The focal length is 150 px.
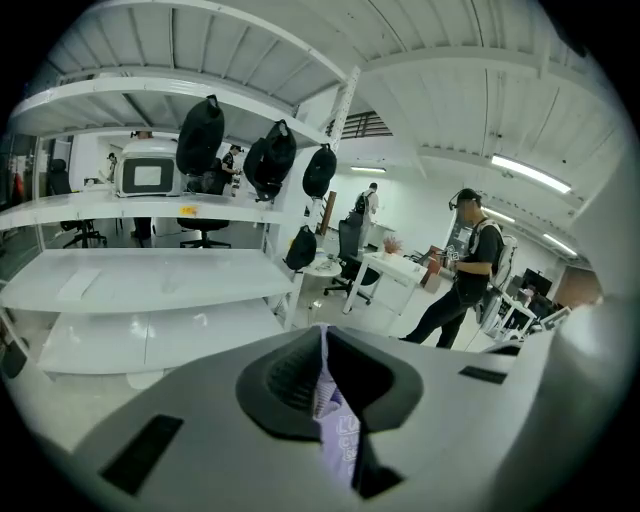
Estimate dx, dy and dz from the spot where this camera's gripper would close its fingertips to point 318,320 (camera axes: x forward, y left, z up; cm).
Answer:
(140.5, 3.2, -64.2)

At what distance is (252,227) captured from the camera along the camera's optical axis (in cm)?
329.1

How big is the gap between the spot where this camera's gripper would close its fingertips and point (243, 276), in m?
0.874

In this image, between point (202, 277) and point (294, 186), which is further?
point (294, 186)

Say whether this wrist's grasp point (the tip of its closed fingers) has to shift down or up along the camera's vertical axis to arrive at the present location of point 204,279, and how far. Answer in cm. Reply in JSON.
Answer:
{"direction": "down", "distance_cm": 7.9}

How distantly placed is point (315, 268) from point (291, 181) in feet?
2.231

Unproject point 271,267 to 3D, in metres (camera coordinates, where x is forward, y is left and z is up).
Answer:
(1.052, 0.355, -0.091)

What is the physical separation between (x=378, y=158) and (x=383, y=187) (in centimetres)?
85.5

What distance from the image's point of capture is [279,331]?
1.047 meters

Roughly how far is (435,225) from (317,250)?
3663 millimetres

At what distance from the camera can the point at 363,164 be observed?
437.6cm

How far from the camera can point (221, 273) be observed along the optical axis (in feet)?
2.597

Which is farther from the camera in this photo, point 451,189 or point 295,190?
point 451,189

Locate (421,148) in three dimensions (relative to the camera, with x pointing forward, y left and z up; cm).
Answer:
(227.3, -199.3, 211.3)

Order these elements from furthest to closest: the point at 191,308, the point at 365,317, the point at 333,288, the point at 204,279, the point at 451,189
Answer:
the point at 451,189, the point at 333,288, the point at 365,317, the point at 191,308, the point at 204,279

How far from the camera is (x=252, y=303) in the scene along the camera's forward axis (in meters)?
1.233

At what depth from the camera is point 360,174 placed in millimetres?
4477

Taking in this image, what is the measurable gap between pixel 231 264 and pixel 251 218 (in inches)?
19.81

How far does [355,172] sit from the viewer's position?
4.584m

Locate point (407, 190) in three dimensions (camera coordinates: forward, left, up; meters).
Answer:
(3.624, -2.389, 1.781)

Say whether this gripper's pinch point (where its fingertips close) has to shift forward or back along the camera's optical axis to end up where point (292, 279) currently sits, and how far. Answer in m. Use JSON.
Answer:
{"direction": "forward", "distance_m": 0.826}

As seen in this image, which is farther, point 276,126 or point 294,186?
point 294,186

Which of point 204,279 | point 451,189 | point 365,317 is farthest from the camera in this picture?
point 451,189

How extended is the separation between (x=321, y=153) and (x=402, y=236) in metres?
3.931

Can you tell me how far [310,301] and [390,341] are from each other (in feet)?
5.882

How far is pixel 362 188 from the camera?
448.2cm

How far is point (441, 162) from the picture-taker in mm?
2413
